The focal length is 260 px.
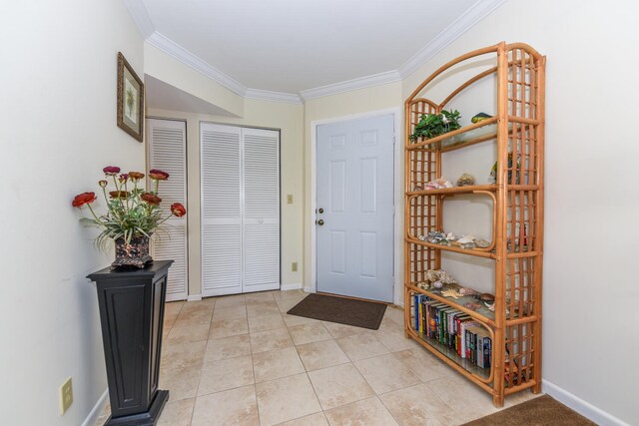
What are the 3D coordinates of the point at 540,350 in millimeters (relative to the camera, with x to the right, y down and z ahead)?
(1245, 776, 1488)

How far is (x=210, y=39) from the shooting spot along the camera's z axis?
2.16m

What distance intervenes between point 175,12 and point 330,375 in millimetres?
2674

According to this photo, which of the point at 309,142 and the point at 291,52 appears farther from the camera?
the point at 309,142

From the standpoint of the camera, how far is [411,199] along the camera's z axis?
2.12m

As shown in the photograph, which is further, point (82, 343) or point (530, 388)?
point (530, 388)

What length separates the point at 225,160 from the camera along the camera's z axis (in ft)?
10.2

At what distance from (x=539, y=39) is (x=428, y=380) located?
2.08m

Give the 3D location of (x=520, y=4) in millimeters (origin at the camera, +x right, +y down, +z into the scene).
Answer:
(1197, -1241, 1572)

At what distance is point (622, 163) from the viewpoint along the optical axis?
1.17 metres

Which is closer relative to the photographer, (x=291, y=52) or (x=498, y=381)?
(x=498, y=381)

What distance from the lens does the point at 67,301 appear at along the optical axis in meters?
1.14

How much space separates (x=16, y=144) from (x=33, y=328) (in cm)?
65

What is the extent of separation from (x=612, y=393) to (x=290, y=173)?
3.05 metres

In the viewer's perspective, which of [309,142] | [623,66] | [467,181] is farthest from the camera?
[309,142]

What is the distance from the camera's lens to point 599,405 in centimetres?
126

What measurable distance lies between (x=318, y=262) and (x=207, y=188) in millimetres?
1569

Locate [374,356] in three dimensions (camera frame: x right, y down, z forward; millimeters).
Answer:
(395, 1026, 1886)

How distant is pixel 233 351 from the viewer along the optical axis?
77.3 inches

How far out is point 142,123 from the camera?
1.98 m

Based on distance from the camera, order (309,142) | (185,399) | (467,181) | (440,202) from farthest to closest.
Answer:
(309,142), (440,202), (467,181), (185,399)

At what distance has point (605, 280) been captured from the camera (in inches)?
48.7

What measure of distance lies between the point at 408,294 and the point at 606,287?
43.2 inches
